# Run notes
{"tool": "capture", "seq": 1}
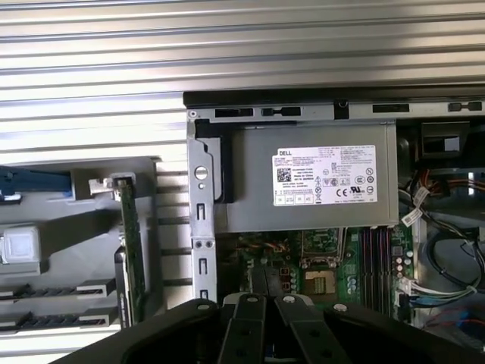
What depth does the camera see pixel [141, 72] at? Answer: 0.371 m
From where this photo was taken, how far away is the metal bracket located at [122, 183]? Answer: 0.313 m
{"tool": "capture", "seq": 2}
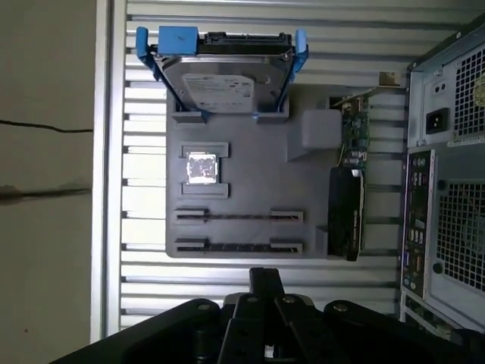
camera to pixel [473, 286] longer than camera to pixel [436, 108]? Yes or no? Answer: no
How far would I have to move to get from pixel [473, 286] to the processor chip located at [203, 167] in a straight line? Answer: 0.275 m
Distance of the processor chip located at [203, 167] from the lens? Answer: 0.341 m
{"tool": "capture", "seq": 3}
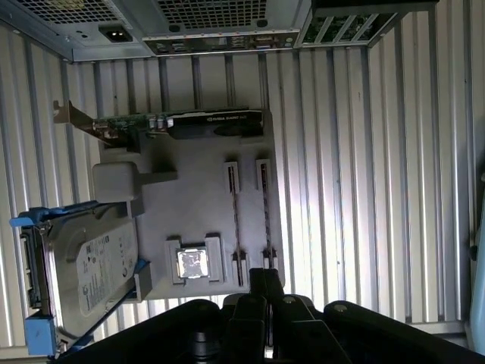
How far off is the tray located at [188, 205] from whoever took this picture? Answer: 0.350 m
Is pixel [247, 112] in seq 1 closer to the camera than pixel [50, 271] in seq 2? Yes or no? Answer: yes
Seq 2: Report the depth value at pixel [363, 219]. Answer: 0.280 m
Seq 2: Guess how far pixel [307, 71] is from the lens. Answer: 0.356 m
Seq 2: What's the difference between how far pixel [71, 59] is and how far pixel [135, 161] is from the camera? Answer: 0.767 m
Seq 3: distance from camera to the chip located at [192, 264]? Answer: 0.344 m
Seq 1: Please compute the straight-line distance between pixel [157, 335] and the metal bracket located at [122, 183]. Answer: 0.250 m
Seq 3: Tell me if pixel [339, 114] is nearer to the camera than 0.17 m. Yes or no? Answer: no
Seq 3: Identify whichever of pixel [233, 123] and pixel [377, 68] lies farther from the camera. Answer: pixel [377, 68]
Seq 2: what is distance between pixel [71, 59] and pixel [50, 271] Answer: 0.814 m
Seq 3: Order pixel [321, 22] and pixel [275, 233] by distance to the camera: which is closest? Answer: pixel [321, 22]
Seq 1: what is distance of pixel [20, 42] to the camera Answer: 0.370 m
